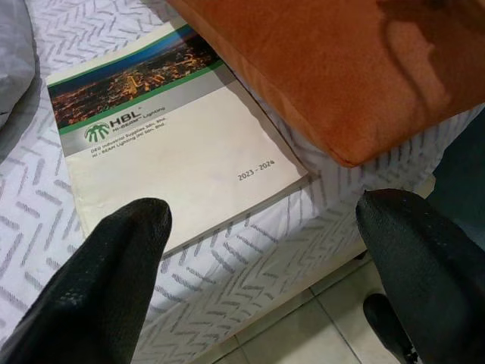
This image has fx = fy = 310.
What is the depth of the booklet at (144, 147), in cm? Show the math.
Actual span ≈ 20.1 cm
Opposite edges: (71, 181), (252, 99)
Span in the image = √((252 - 71)² + (181 - 99)²) = 199 px
Depth = focal length × actual span / span in the image = 310 × 20.1 / 199 = 31.3 cm
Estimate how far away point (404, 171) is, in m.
0.313
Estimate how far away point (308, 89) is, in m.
0.208
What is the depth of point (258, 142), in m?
0.304
